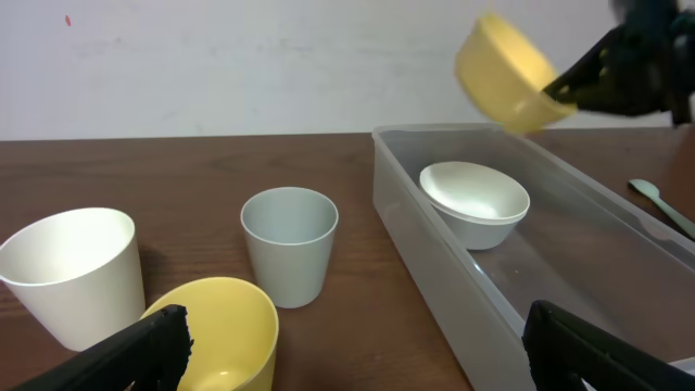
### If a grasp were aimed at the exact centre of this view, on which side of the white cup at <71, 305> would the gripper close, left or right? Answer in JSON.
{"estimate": "right"}

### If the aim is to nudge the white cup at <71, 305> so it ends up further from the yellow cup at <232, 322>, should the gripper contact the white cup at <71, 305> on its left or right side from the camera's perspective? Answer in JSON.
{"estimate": "right"}

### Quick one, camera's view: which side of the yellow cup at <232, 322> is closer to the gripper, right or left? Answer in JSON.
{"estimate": "right"}

